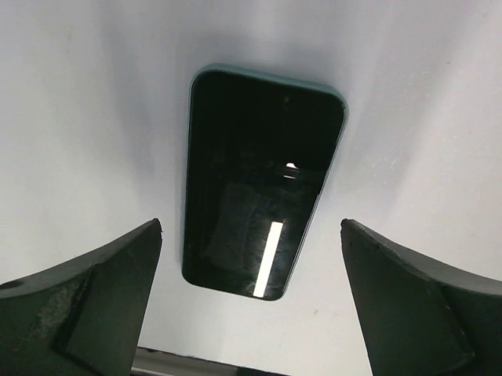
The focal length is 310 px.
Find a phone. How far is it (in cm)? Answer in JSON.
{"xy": [265, 131], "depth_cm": 14.1}
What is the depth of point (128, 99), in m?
0.149
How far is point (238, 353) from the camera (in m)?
0.261
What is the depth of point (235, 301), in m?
0.223
